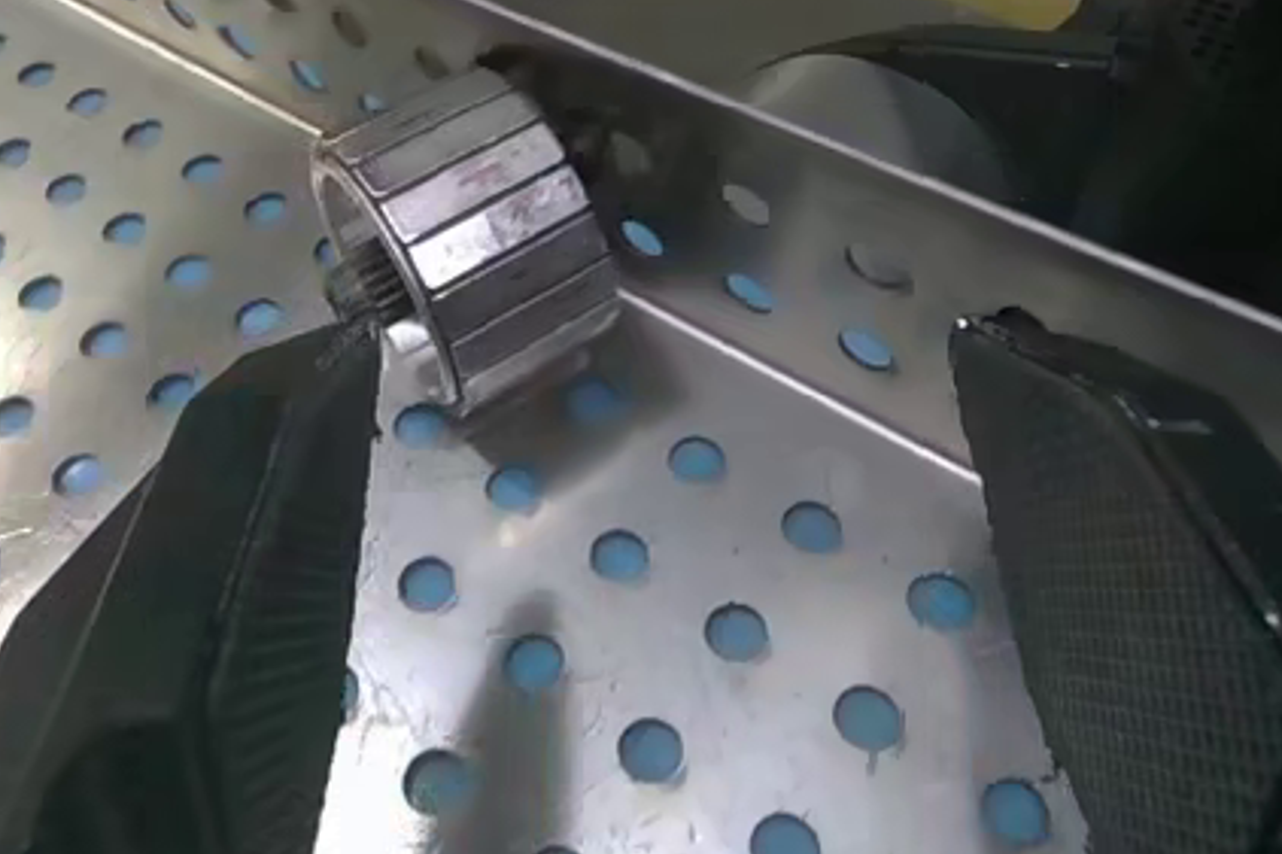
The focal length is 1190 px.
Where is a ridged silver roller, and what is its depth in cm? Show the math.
Location: (469, 241)
Edge pixels: (391, 110), (527, 382)
Size in pixels = √((527 − 391)² + (382 − 110)²) = 304 px
True size ≈ 3.6 cm
Distance = focal length × true size / size in pixels = 1190 × 3.6 / 304 = 14.1 cm
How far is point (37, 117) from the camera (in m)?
0.198
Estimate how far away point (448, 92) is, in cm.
14.3
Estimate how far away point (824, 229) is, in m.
0.127
